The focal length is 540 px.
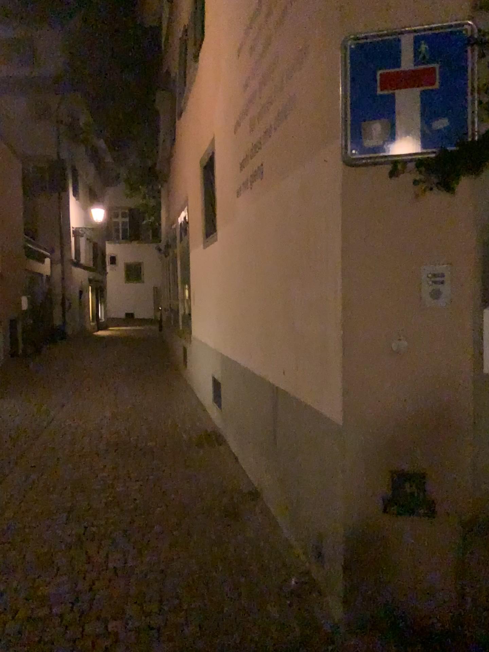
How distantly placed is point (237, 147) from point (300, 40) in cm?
145

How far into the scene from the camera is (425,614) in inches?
93.4

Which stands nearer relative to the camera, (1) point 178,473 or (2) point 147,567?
(2) point 147,567

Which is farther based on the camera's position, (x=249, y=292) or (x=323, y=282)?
(x=249, y=292)

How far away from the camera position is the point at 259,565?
119 inches

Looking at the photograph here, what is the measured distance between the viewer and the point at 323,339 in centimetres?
298

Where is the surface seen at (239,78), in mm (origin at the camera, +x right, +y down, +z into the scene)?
(-31, -1888, 4266)

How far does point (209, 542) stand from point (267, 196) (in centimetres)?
223

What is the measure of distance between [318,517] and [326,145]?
208 cm

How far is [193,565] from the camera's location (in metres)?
3.07

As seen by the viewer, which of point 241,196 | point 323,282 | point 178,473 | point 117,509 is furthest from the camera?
point 178,473

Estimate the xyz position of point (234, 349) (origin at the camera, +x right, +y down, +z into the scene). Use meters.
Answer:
(-0.08, 0.26, 4.75)

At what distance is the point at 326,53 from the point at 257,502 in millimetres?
2957

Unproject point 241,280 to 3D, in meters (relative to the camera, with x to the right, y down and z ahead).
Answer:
(-0.01, -0.31, 4.39)

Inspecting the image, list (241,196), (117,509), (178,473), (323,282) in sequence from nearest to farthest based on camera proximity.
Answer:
1. (323,282)
2. (117,509)
3. (241,196)
4. (178,473)

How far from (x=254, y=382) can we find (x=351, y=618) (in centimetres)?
195

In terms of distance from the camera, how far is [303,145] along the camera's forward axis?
303cm

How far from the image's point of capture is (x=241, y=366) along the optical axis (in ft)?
14.7

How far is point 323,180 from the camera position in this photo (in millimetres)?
2912

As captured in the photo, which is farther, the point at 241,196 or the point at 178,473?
the point at 178,473

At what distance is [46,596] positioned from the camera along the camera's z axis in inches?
112

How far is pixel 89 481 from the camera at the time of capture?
4594 millimetres

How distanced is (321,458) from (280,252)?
1.26 m
